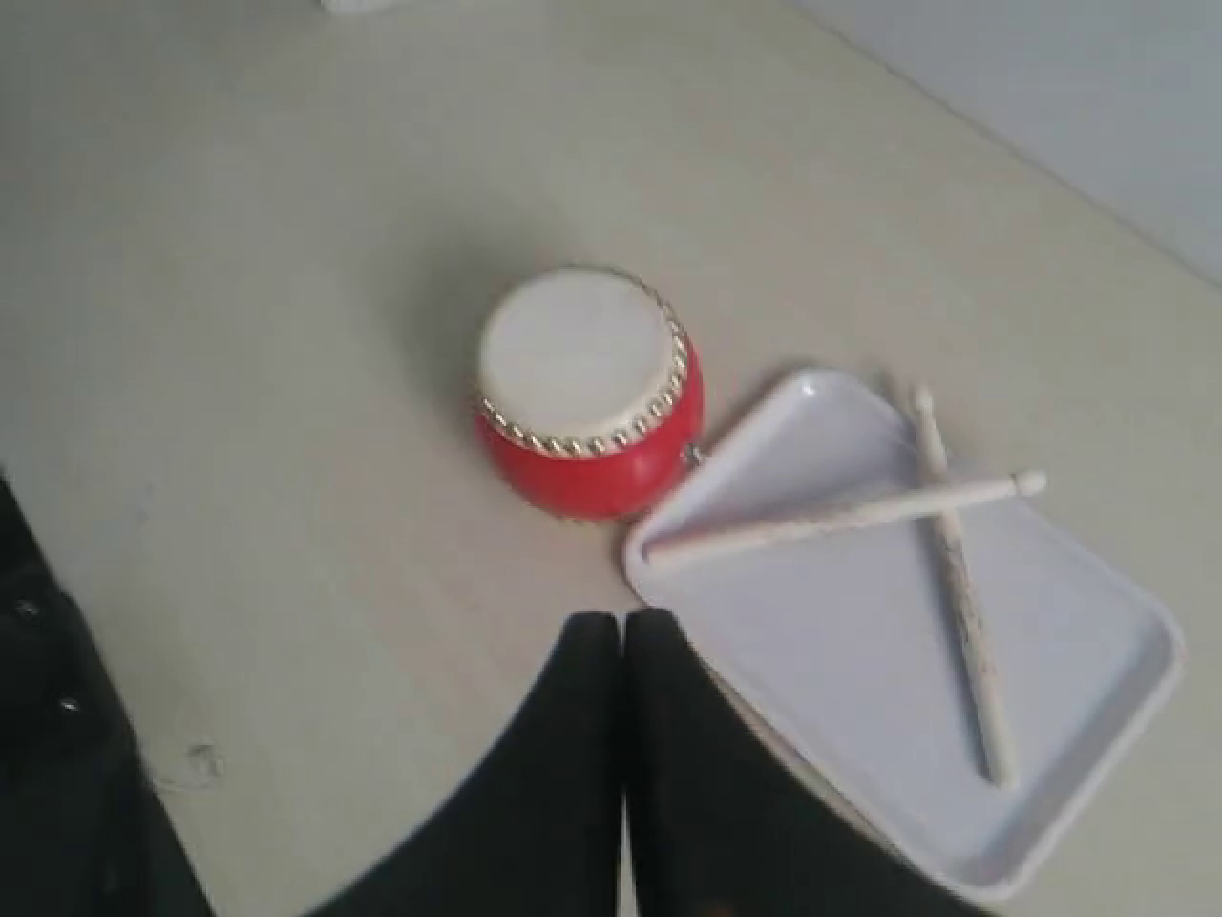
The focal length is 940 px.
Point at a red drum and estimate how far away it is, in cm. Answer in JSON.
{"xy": [592, 390], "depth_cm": 51.8}
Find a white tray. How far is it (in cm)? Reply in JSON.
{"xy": [829, 631], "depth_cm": 53.6}
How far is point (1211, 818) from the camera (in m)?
0.47
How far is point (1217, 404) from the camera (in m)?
0.58
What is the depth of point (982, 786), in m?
0.49
